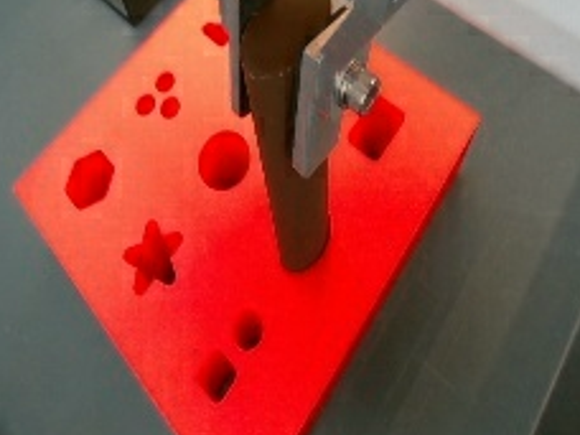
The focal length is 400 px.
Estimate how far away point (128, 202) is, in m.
0.262
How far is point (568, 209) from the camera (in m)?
0.269
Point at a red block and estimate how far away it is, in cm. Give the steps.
Position in the image: (176, 263)
Opposite edges: (61, 135), (369, 320)
Size in the image = √((369 − 61)² + (320 − 135)²) = 359 px
Actual size ≈ 23.2 cm
Depth = focal length × actual size ÷ size in the image = 400 × 23.2 ÷ 359 = 25.8 cm
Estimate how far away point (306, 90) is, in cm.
11.7
